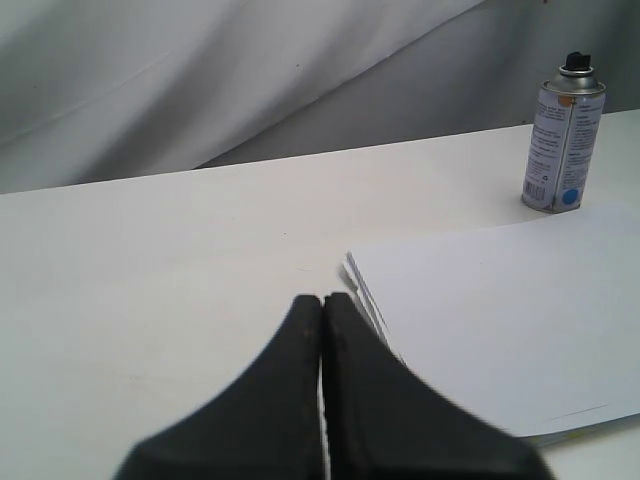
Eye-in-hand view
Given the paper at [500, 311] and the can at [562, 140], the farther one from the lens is the can.
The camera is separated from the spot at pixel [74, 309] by 0.445 m.
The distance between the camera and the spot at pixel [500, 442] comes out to 0.059 m.
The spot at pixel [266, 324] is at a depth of 0.410 m.
